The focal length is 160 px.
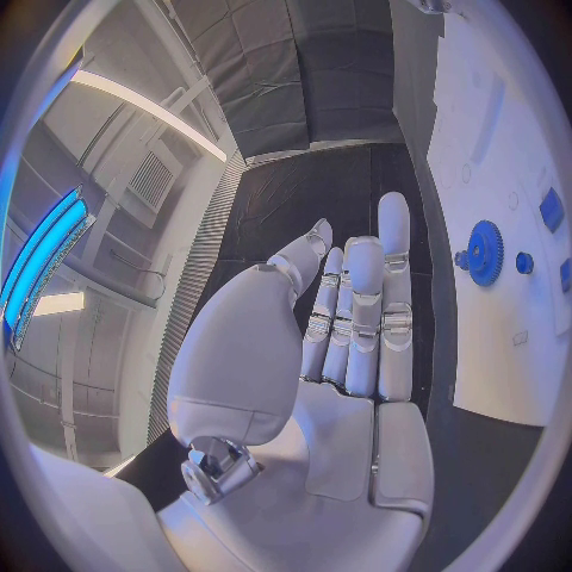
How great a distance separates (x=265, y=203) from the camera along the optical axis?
3.528 feet

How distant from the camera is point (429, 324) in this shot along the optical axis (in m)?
0.578

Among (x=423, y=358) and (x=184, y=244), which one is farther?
(x=184, y=244)

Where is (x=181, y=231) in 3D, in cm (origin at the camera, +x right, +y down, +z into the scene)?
(-108.6, -44.5, 137.3)

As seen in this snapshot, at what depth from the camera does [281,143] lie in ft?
3.791

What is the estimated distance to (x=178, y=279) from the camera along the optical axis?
1.202 meters

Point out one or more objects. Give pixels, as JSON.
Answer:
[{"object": "gear", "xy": [485, 250]}]

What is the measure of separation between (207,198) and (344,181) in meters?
1.275

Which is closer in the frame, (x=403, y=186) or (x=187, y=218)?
(x=403, y=186)

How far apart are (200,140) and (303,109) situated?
1054mm

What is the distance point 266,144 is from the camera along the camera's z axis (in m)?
1.181

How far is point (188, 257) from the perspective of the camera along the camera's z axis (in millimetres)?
1226

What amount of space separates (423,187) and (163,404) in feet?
5.588

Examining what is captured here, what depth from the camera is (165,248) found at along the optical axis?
139.2 centimetres

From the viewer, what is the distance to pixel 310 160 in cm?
108.4

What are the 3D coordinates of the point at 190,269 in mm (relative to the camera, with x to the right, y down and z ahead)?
(-818, -112, 1173)

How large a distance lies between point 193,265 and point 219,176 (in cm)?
83.5

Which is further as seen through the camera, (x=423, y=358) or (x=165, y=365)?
(x=165, y=365)
